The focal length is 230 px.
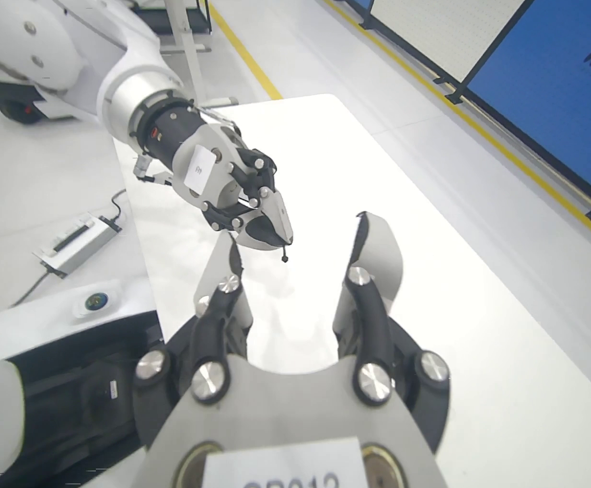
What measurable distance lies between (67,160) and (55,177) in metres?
0.12

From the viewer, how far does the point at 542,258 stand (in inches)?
48.69

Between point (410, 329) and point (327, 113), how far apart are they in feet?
1.83

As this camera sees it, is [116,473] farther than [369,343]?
Yes

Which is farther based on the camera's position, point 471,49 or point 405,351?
point 471,49

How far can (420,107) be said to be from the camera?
1.72 meters

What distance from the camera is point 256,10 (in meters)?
2.10

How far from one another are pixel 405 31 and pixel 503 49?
2.966 feet

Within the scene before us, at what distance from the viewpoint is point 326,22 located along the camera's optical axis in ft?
7.08

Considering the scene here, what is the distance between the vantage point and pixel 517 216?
52.93 inches

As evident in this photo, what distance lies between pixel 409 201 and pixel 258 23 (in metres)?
2.63

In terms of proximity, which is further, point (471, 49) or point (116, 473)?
point (471, 49)

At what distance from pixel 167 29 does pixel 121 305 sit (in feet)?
7.70

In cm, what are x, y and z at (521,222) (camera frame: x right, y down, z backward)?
(144.1, -14.1, -132.9)

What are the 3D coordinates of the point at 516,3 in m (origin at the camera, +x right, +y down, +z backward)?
(1.499, -1.631, -1.315)

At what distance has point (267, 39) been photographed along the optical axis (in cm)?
190.6

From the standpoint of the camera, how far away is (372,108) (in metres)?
1.65

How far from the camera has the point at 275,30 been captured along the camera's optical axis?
1.98m

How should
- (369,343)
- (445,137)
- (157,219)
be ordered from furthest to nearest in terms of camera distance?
(445,137), (157,219), (369,343)

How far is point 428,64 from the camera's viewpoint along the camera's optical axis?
192.4 cm

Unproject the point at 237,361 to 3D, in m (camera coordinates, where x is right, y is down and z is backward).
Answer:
(-0.017, 0.035, -0.067)

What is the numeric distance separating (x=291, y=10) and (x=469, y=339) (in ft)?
10.66

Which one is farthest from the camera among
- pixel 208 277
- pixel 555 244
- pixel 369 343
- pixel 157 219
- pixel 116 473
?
pixel 555 244
